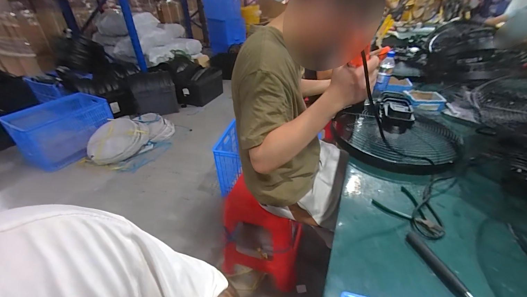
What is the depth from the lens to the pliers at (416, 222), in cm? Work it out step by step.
Edge pixels: (373, 198), (439, 239)
True size parallel to the image plane ~ 20.1 cm
Apparent size = sqrt((439 - 373)**2 + (239 - 198)**2) = 78 px
Focal length ~ 230 px
Distance = focal length * true size / apparent size = 230 * 20.1 / 78 = 59.3 cm
